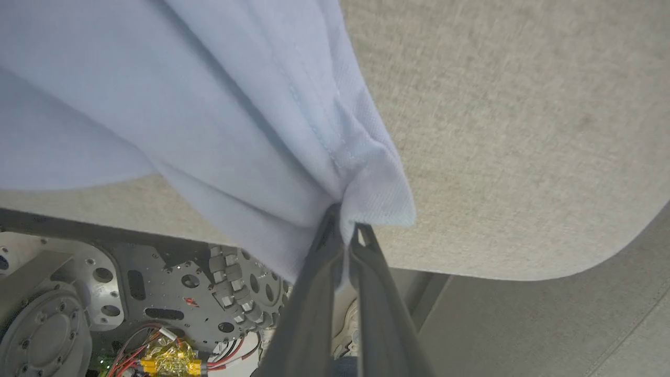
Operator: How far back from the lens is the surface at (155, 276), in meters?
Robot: 0.311 meters.
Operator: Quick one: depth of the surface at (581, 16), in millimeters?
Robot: 92 millimeters.
